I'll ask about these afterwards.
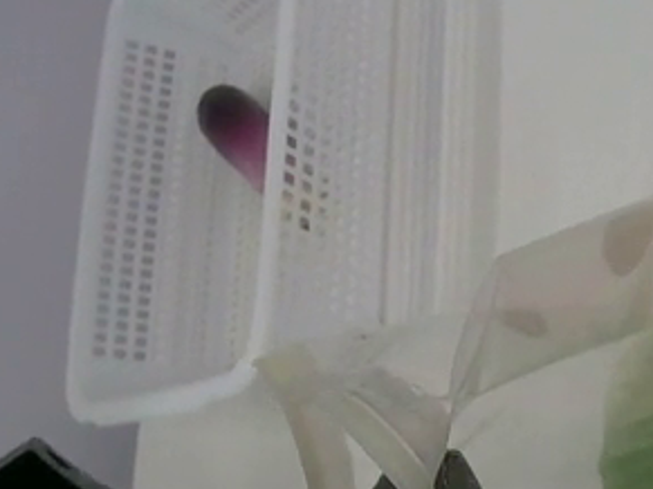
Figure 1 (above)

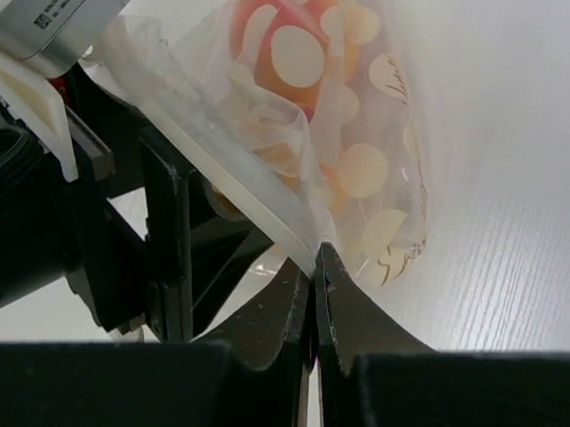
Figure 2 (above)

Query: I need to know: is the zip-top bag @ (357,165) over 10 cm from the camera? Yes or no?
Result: yes
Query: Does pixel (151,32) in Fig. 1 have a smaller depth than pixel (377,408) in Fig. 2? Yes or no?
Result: no
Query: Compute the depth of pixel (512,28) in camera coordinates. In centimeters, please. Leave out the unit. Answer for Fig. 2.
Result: 29
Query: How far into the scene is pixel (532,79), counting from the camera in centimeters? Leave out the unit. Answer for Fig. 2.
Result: 28
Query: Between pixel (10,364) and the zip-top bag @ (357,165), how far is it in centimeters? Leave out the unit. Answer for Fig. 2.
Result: 25
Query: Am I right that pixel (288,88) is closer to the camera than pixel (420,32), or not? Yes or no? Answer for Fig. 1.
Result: yes
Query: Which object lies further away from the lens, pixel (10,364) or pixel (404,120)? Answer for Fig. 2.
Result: pixel (404,120)
